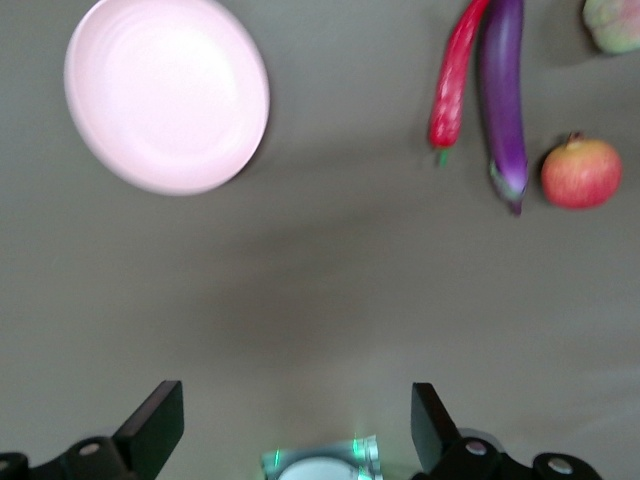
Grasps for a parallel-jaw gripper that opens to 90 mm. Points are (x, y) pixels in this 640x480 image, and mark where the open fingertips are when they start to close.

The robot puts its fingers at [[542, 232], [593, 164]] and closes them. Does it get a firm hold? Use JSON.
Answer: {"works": false, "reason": "finger_hits_object"}

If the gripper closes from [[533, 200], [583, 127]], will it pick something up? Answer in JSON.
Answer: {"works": false, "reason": "slips"}

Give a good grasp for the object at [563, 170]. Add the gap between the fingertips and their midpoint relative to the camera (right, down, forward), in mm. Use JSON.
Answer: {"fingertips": [[556, 210], [597, 134]], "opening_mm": 90, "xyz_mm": [285, -79, 432]}

